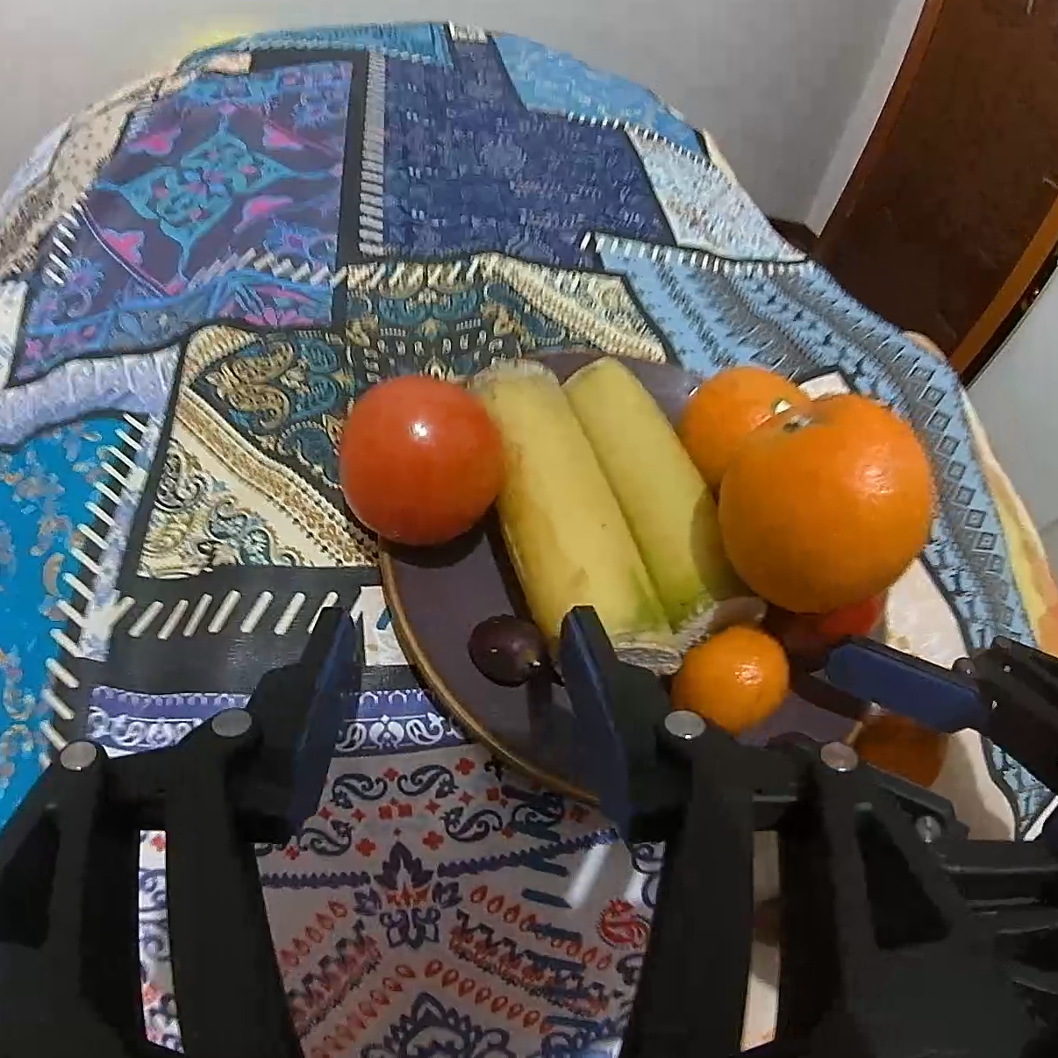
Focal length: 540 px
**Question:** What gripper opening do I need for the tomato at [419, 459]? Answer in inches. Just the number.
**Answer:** 1.8

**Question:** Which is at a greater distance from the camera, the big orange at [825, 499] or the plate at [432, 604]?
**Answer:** plate

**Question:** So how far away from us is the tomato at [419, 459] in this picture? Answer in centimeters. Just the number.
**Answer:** 13.8

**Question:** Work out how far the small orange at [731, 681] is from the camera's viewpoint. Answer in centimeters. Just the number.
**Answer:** 12.1

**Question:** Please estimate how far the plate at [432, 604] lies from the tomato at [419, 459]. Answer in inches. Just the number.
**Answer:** 1.6

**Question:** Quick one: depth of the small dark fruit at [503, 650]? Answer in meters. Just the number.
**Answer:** 0.135

